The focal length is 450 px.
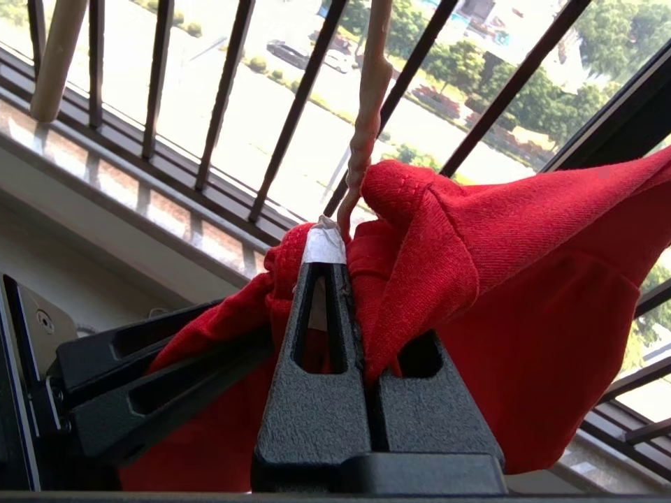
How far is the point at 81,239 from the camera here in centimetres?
111.0

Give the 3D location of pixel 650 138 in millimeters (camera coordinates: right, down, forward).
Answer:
(363, -130, 539)

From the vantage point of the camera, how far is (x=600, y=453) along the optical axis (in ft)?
3.19

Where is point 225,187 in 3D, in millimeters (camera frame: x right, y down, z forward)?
(-243, -142, 984)

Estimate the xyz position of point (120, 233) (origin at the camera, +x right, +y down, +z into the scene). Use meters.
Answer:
(-0.511, -0.043, 1.046)

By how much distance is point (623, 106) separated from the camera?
0.54 m

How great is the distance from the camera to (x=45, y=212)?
1.09 metres

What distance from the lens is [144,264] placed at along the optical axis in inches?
41.16

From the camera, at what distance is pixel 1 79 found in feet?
3.11

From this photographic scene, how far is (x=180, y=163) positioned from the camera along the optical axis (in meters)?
0.97

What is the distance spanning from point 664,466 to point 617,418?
0.13 m

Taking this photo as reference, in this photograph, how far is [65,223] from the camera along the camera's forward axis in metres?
1.10

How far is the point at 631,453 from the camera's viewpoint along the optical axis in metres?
0.97
